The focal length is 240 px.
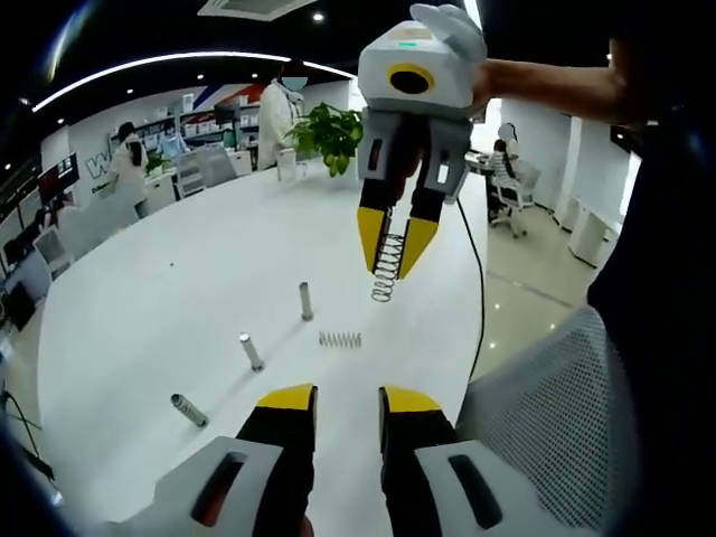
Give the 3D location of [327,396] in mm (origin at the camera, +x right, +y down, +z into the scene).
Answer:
(-26, 125, 230)

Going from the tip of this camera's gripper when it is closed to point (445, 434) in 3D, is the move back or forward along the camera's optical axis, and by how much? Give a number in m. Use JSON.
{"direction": "back", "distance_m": 0.052}

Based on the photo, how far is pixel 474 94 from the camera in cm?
13.8

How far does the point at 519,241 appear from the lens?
8.360 feet

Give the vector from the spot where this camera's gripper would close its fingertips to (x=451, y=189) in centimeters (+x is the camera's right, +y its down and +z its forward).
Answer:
(6.5, -12.1, 3.0)

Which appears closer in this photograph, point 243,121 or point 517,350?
point 517,350

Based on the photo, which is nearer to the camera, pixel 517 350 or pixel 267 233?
pixel 267 233

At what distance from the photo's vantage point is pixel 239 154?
8.898 ft

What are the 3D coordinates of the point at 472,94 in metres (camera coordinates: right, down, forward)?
(0.080, -0.122, 0.105)

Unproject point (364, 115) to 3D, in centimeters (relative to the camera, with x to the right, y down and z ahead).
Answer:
(0.9, -12.6, 15.2)

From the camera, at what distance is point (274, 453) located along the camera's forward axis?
5.4cm

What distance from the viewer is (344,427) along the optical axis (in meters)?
0.201

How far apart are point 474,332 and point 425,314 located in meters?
0.079

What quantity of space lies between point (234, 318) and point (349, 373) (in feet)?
0.611

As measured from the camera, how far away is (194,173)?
2.151 meters

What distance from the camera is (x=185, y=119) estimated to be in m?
3.324

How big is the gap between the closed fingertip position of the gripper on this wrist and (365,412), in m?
0.128

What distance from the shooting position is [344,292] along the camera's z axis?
14.52 inches

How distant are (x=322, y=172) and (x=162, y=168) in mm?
3014

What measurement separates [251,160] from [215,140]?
237.9 cm

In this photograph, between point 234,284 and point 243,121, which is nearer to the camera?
point 234,284

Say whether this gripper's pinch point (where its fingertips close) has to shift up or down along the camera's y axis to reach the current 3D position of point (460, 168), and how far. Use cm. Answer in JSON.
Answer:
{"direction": "up", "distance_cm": 13.6}

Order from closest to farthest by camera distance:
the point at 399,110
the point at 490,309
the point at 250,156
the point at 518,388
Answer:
the point at 399,110, the point at 518,388, the point at 490,309, the point at 250,156

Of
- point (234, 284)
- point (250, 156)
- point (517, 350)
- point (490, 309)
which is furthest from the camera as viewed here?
point (250, 156)

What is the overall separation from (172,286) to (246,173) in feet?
10.034

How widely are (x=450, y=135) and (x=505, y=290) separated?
2039 millimetres

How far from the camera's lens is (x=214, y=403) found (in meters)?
0.205
